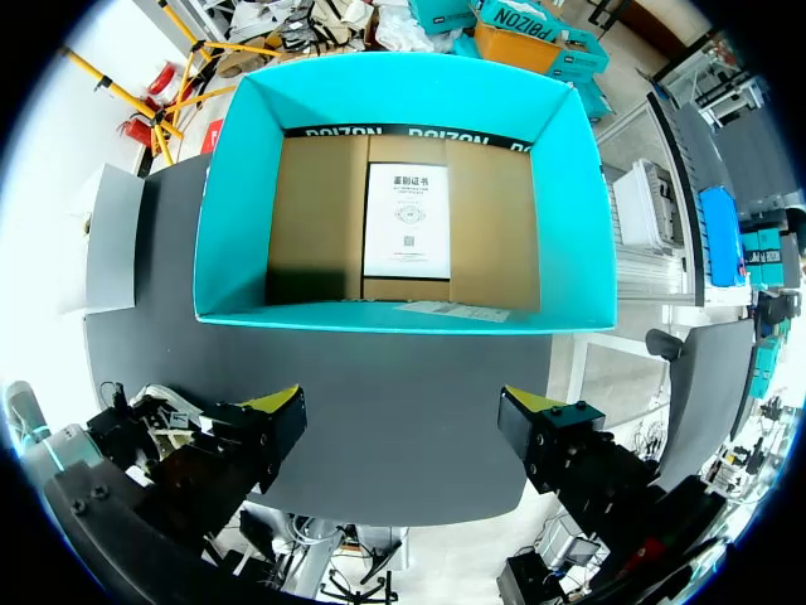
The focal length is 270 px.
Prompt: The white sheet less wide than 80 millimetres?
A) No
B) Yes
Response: A) No

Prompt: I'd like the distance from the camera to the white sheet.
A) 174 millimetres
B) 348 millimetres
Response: B) 348 millimetres

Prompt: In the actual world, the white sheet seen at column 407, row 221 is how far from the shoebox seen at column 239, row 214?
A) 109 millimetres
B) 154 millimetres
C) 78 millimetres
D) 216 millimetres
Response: D) 216 millimetres

